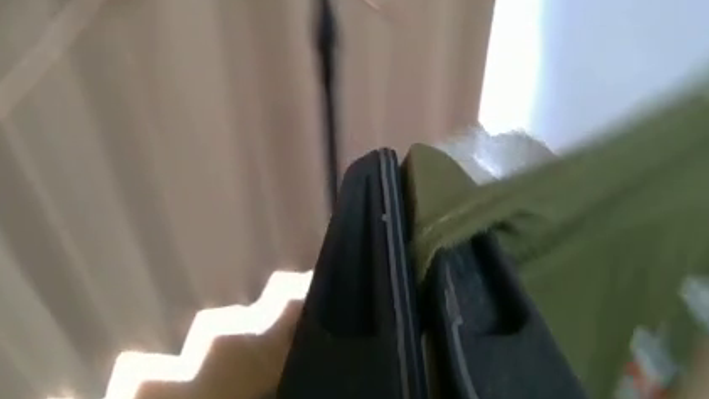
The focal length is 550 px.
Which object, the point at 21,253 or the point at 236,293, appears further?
the point at 236,293

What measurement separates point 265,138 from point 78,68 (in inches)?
14.84

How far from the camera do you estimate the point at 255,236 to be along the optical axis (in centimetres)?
120.8

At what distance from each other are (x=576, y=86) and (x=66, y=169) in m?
1.111

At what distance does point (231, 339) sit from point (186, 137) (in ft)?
1.736

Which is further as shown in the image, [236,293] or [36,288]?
[236,293]

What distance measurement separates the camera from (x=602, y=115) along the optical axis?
1.294 m

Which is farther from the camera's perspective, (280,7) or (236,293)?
(236,293)

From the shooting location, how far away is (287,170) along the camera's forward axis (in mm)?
1174

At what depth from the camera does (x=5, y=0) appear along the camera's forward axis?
718mm

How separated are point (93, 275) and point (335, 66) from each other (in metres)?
0.625

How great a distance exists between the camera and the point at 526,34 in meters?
1.353

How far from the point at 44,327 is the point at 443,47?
3.351 feet

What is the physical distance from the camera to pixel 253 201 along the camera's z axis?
115.5 centimetres

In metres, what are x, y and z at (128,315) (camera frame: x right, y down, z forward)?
(-0.451, 0.232, 1.100)

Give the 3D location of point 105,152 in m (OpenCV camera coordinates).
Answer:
(-0.407, -0.078, 0.897)

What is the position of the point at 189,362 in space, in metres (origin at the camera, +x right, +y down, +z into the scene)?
(-0.369, 0.365, 1.234)

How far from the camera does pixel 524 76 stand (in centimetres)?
140.8

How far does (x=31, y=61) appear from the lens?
768 mm

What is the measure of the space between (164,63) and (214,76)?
0.090 m

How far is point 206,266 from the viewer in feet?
3.843
